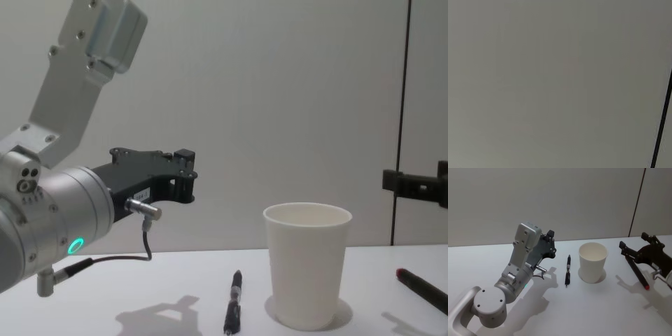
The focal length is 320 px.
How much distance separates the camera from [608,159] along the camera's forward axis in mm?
376

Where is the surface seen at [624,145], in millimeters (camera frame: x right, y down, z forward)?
(72, 69, 365)

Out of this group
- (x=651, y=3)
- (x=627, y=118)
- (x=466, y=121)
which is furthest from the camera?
(x=466, y=121)

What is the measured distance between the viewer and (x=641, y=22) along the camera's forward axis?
0.321 m

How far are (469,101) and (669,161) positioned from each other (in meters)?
0.247

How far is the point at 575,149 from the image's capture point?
382mm

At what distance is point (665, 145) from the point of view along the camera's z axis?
0.353 m

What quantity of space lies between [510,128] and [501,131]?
1.4cm

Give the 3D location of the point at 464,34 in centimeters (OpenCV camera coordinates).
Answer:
(-11.4, -6.0, 37.1)

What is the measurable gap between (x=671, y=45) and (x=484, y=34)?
0.197m

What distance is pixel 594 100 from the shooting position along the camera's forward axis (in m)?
0.357

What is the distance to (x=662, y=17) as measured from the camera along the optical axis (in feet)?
1.036

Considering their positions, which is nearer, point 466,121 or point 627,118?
point 627,118

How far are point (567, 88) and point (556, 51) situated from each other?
42 millimetres

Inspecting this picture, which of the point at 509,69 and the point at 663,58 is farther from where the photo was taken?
the point at 509,69

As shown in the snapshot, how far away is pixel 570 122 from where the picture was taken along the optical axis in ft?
1.224

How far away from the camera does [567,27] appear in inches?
13.38

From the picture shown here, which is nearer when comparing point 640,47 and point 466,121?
point 640,47

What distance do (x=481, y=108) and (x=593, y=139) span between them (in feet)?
0.478

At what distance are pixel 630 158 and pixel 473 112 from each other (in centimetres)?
20.2

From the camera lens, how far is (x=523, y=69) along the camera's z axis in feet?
1.203

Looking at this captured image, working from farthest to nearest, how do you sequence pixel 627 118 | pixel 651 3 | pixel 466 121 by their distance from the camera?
pixel 466 121 → pixel 627 118 → pixel 651 3

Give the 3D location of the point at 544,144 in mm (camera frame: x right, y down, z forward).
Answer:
(-19, 75, 391)
